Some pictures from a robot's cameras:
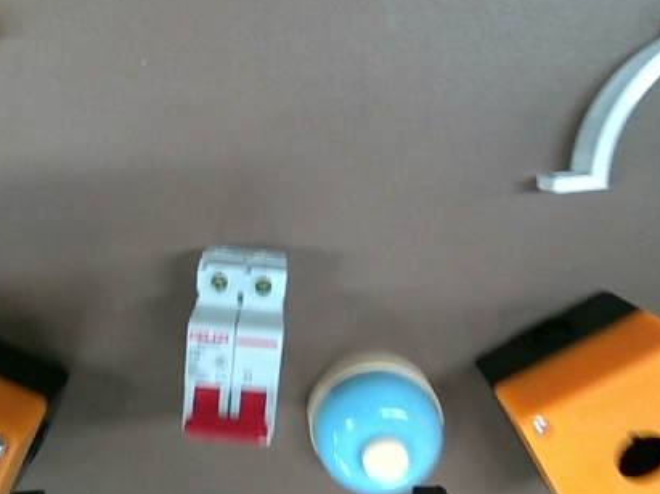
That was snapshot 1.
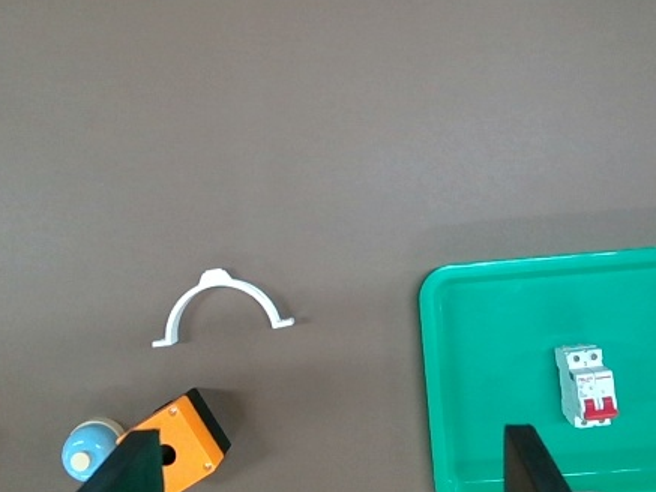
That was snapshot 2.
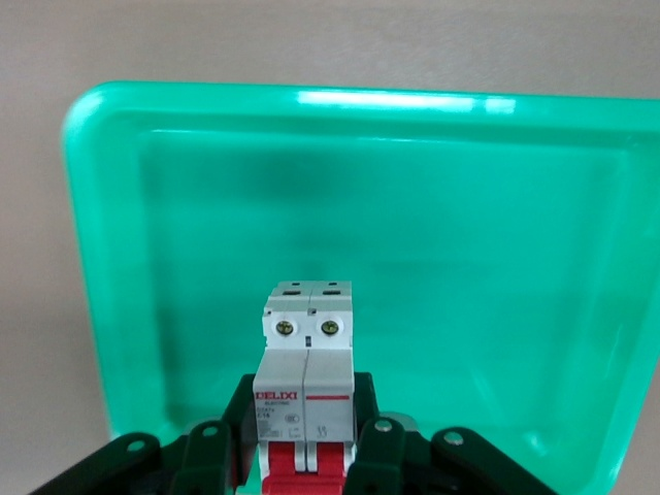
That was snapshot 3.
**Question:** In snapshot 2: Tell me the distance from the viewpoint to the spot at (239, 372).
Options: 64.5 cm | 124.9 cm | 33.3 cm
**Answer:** 64.5 cm

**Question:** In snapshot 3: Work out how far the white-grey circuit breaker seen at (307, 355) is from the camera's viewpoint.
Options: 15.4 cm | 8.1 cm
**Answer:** 15.4 cm

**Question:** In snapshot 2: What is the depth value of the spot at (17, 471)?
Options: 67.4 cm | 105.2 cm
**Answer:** 67.4 cm

